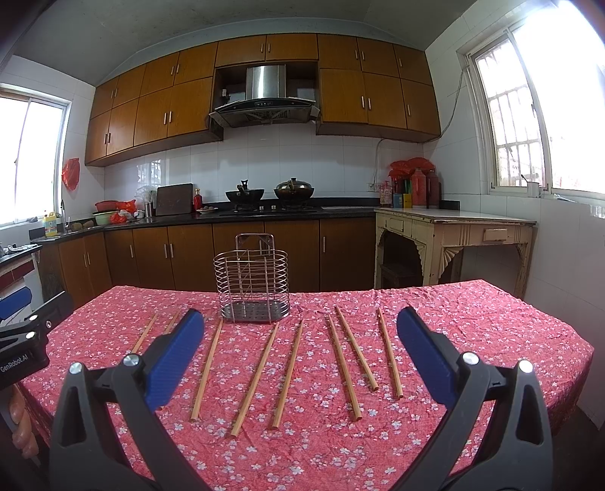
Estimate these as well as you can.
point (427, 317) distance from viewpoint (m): 0.43
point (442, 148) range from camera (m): 1.70
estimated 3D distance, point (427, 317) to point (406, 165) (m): 1.85
